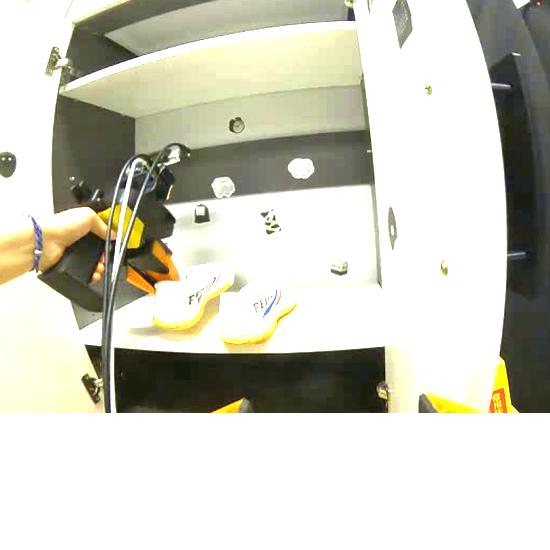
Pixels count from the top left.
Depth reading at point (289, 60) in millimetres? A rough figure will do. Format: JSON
{"result_mm": 479}
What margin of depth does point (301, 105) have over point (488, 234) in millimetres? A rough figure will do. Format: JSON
{"result_mm": 515}
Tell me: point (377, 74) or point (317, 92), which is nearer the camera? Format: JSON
{"result": "point (377, 74)"}
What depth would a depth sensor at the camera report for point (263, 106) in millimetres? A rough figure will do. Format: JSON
{"result_mm": 632}
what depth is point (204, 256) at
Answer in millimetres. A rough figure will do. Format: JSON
{"result_mm": 654}
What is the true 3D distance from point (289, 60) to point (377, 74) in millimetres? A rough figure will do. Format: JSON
{"result_mm": 251}
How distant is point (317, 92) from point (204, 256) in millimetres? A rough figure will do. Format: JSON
{"result_mm": 420}
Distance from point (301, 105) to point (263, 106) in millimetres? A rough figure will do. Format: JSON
{"result_mm": 71}
